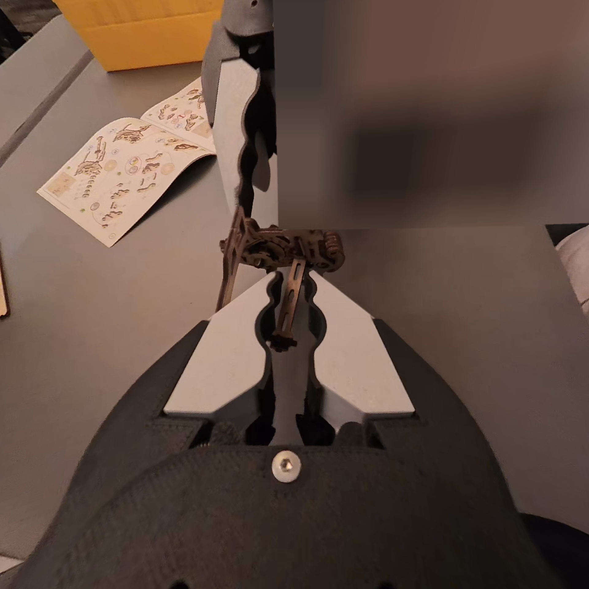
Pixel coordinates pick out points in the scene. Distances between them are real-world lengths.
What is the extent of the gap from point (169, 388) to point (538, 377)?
0.691 feet

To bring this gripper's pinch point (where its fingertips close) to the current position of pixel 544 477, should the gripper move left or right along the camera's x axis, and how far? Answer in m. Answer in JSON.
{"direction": "right", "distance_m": 0.137}

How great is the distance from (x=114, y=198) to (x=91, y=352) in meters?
0.159

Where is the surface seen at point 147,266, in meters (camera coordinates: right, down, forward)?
(-0.130, -0.025, 0.219)

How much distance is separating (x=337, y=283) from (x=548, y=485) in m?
0.165

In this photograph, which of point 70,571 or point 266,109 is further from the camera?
point 266,109

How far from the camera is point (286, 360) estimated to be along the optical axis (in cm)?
17.4

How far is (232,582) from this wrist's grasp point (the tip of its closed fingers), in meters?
0.129

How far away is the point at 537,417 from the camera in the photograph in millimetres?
147

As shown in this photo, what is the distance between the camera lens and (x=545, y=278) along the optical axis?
185 millimetres

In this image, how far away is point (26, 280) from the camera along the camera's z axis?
8.75 inches

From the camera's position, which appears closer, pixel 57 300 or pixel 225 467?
pixel 225 467

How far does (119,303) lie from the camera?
0.673ft

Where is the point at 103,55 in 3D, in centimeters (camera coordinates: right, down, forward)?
(-28.0, -35.2, 36.3)

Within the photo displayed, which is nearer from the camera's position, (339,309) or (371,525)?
(371,525)

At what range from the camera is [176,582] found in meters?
0.037

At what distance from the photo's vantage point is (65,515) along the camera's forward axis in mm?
47

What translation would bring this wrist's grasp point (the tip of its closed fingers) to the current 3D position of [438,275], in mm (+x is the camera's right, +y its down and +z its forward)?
(113, -1, 41)

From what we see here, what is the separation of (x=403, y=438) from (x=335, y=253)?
0.322 ft

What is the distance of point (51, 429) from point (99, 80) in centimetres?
48.7

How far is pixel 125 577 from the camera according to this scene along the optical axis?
0.038 m

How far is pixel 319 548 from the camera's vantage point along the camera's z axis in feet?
0.132

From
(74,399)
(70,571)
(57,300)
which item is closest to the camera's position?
(70,571)

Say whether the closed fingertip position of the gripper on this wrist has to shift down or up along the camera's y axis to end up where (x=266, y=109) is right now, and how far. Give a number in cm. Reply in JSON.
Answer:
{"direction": "up", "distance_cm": 10.1}

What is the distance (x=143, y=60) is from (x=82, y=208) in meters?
0.288

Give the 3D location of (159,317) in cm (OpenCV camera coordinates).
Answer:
(-10.7, 1.8, 19.7)

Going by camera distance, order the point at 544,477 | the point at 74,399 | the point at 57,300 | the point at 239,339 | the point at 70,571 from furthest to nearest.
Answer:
the point at 57,300 → the point at 74,399 → the point at 544,477 → the point at 239,339 → the point at 70,571
